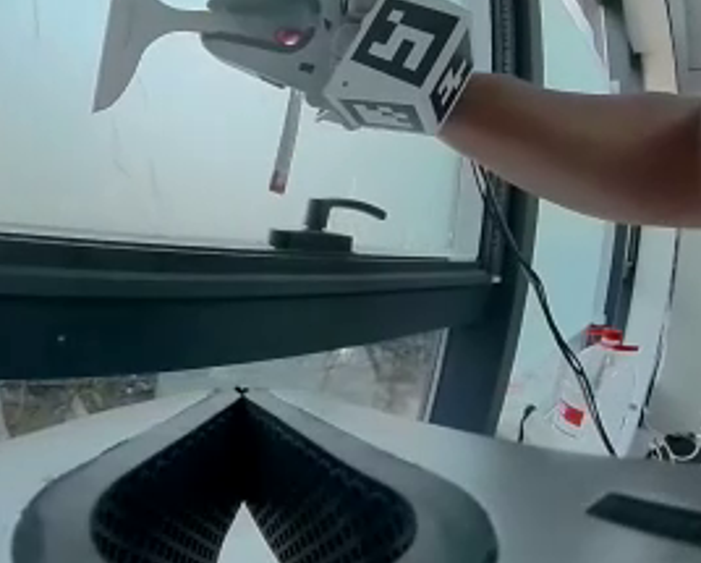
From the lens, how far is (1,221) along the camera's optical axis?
0.738 ft

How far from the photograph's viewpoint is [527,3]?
2.201 feet

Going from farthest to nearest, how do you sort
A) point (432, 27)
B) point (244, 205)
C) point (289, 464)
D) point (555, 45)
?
point (555, 45) > point (244, 205) > point (432, 27) > point (289, 464)

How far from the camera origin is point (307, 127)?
1.456 ft

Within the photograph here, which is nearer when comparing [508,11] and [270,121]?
[270,121]

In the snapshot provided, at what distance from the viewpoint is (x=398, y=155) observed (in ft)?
1.903

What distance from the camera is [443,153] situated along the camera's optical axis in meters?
0.669

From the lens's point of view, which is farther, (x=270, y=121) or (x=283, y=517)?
(x=270, y=121)

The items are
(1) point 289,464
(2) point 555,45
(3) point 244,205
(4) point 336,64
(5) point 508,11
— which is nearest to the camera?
(1) point 289,464

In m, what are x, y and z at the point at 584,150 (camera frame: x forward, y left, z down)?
(0.309, -0.196, -0.097)

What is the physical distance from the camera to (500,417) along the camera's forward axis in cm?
91.2

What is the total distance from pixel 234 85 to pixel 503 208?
54.8 centimetres

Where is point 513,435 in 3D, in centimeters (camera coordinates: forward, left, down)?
(88.5, -36.2, 33.9)

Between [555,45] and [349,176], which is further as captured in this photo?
[555,45]

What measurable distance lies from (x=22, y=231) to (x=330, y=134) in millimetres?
367

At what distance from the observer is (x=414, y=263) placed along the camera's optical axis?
574 millimetres

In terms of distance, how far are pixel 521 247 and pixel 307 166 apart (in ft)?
1.570

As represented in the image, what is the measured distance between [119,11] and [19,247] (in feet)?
0.707

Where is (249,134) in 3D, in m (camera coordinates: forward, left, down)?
(0.392, 0.103, -0.156)

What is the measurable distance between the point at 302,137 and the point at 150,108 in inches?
7.33

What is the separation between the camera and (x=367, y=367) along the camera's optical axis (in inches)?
25.79

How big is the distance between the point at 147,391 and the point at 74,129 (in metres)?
0.264

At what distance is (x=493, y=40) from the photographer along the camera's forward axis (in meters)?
0.686
